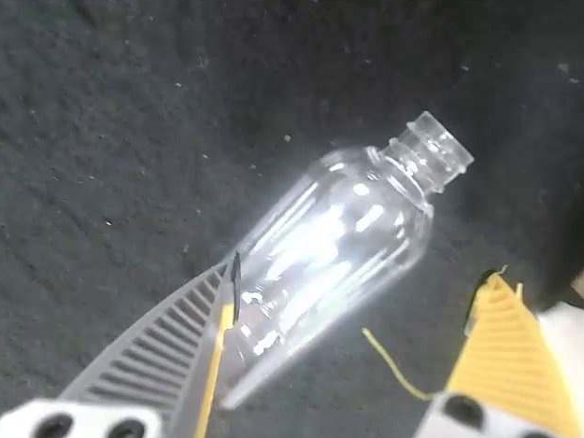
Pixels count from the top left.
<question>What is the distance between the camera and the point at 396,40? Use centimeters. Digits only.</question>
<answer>12.9</answer>
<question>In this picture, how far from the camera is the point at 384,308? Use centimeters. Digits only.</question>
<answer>16.6</answer>
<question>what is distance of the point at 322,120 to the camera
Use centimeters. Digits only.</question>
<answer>14.3</answer>
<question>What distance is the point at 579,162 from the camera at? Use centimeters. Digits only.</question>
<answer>13.3</answer>
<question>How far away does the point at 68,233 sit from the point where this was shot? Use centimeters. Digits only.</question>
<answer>18.2</answer>
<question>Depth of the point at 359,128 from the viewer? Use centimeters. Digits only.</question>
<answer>14.1</answer>
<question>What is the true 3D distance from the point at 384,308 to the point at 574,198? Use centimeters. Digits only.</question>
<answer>7.4</answer>
